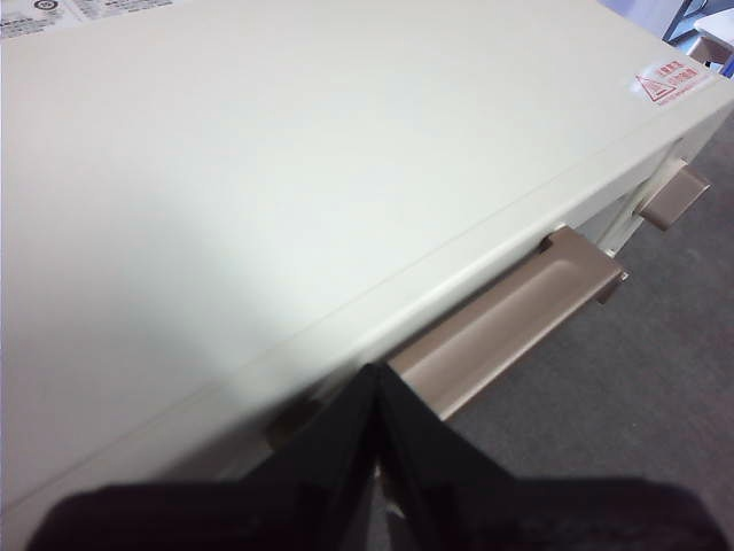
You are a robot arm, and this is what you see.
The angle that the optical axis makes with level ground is 52 deg.
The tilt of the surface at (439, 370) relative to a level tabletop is 3 deg.
